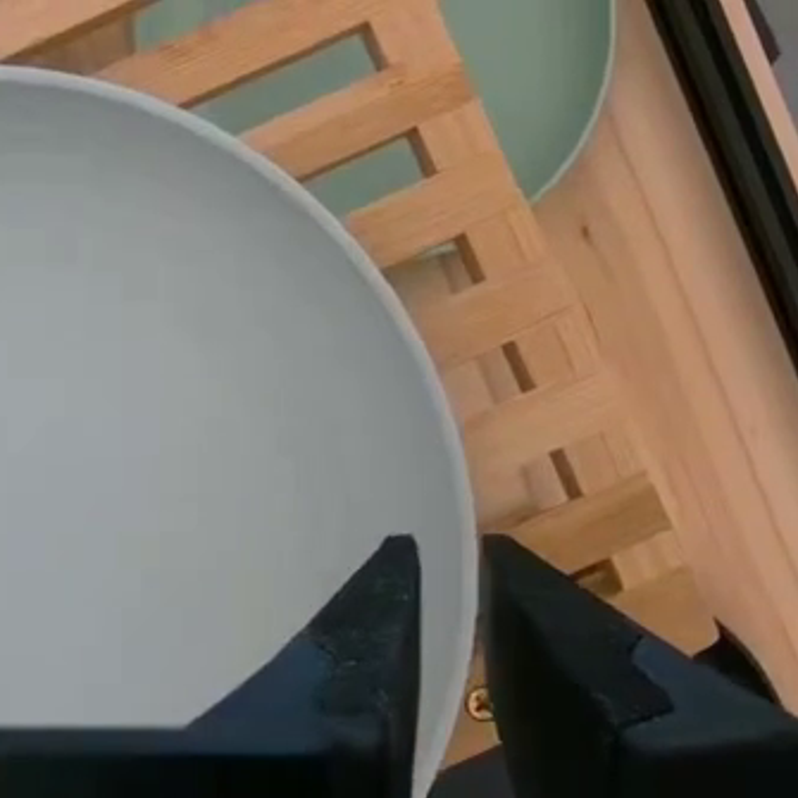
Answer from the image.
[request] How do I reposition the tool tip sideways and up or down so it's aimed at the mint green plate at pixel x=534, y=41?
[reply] Right 5.4 cm, up 9.6 cm
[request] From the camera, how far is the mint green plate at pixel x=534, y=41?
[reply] Approximately 32.8 cm
